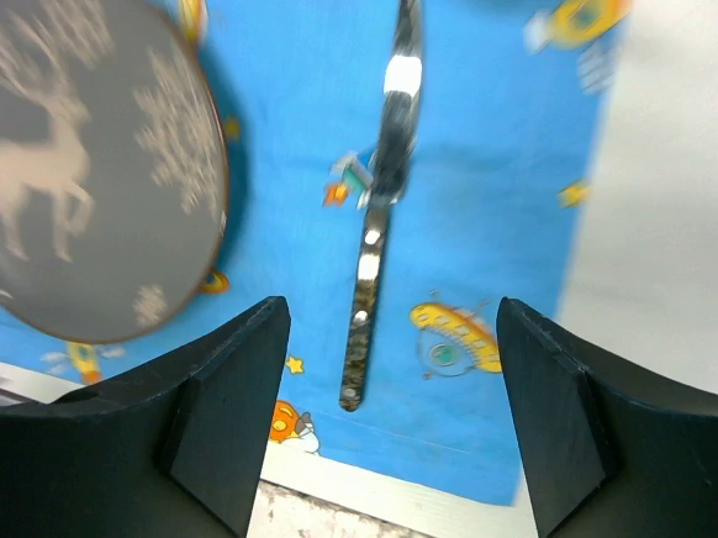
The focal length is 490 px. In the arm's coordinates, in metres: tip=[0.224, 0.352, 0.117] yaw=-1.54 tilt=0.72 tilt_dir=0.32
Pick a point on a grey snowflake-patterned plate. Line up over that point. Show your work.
Grey snowflake-patterned plate: pixel (114, 162)
Spot straight below the gripper: (443, 247)
Offset right in the picture: about -0.190 m
Offset up in the picture: about 0.045 m
Picture right, in the arm's axes = (cos(yaw), sin(yaw)) = (cos(-1.54), sin(-1.54)) = (0.031, -1.000)
Picture up, in the arm's axes = (-sin(yaw), cos(yaw)) = (1.000, 0.031)
Move = offset right * picture right + offset up * picture up = -0.190 * (0.031, -1.000) + 0.045 * (1.000, 0.031) = (0.039, 0.191) m
Target = tip + move = (0.224, 0.352) + (0.039, 0.191) = (0.263, 0.543) m
Length of the move = sqrt(0.039^2 + 0.191^2) = 0.195 m
Lined up already (within 0.02 m)? 0.195 >= 0.02, so no
